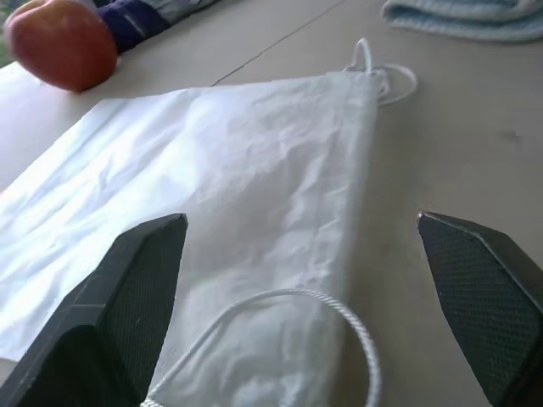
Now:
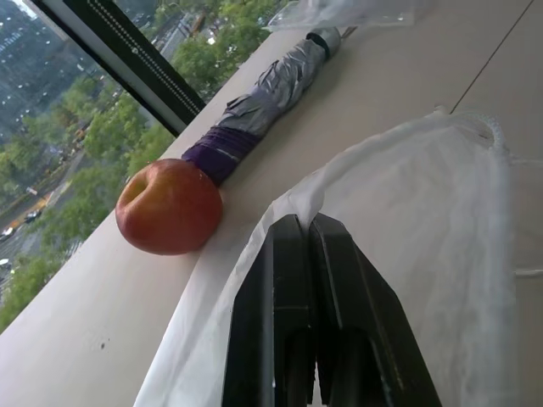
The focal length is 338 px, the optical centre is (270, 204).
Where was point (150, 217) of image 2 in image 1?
[41, 33]
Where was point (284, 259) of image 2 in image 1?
on the gripper
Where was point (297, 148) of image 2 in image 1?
[192, 37]
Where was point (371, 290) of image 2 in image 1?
on the gripper
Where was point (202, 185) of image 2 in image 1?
[97, 27]
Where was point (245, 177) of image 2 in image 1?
[144, 51]
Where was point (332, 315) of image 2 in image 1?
on the gripper
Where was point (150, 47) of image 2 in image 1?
out of view
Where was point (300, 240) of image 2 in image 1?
on the gripper
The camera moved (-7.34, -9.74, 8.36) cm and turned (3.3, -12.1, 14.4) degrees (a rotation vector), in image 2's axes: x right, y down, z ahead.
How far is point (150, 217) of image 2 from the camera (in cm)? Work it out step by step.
In image 1: (41, 33)
Lens distortion: small
With the camera's turn undone = (41, 33) rotated by (-3.3, 12.1, -14.4) degrees = (109, 120)
Parallax in y = 120 - 217 = -97 px
Pixels from centre = 120 - 204 = -84 px
Depth = (focal length * move down - pixels from centre * move ahead) / parallax = (338 * (-9.74) - (-84) * 8.36) / (-97) = (-3292.12 - (-702.24)) / (-97) = -2589.88 / (-97) = 26.7 cm
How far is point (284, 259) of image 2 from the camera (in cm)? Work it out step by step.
In image 1: it moves with the camera, so can't triangulate
Estimated depth: about 7.1 cm
